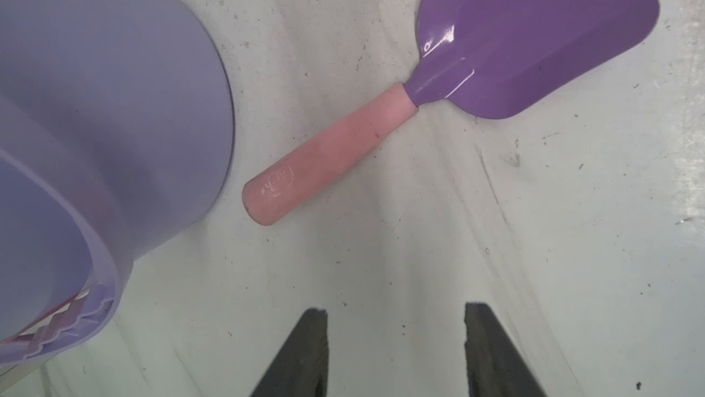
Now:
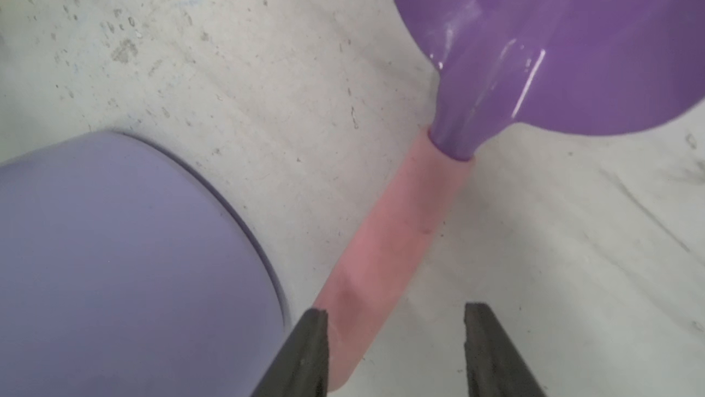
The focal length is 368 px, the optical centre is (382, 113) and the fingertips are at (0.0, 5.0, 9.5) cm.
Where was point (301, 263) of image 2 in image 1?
[262, 148]
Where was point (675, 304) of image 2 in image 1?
[482, 234]
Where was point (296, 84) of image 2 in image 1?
[333, 28]
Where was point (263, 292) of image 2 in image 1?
[223, 156]
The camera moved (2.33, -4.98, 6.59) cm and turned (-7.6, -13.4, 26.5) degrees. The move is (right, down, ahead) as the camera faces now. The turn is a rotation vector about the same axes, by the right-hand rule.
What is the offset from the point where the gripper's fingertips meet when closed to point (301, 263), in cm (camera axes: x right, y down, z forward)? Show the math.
Match in image 1: (262, 148)
Lens distortion: small
Without the rotation = (262, 148) rotated by (7.6, 13.4, -26.5) degrees = (366, 128)
Shift in y = 128 - 263 = -135 px
Pixels from centre = 128 - 113 = 15 px
Depth = (focal length * move down - pixels from centre * move ahead) / shift = (368 * (-4.98) - 15 * 6.59) / (-135) = (-1832.64 - 98.85) / (-135) = -1931.49 / (-135) = 14.3 cm
Right of the camera ≈ -3.2 cm
Down from the camera ≈ 5.5 cm
From the fingertips = (right, down, depth) - fingertips = (-3.2, 5.5, 14.3) - (0.0, 5.0, 9.5) = (-3.2, 0.5, 4.8) cm
Between the fingers? no
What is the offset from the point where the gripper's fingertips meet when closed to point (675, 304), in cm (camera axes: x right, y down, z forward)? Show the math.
Match in image 1: (482, 234)
Lens distortion: small
Without the rotation = (482, 234) rotated by (7.6, 13.4, -26.5) degrees = (614, 112)
Shift in y = 112 - 304 = -192 px
Pixels from centre = 112 - 113 = -1 px
Depth = (focal length * move down - pixels from centre * move ahead) / shift = (368 * (-4.98) - (-1) * 6.59) / (-192) = (-1832.64 - (-6.59)) / (-192) = -1826.05 / (-192) = 9.5 cm
Right of the camera ≈ 7.5 cm
Down from the camera ≈ 4.6 cm
From the fingertips = (right, down, depth) - fingertips = (7.5, 4.6, 9.5) - (0.0, 5.0, 9.5) = (7.5, -0.4, 0.0) cm
Between the fingers? no
